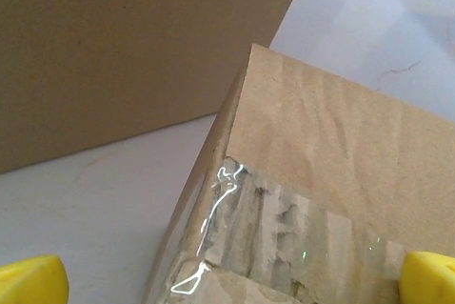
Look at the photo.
**Question:** Work out how far the cardboard box @ (x=323, y=178) is from the camera's viewpoint. Report lengths in m. Round it. Number only.
**Answer:** 0.10

**Question:** Would the tool's pointing direction hit within 0.02 m of the cardboard box @ (x=323, y=178)?
**Answer:** no

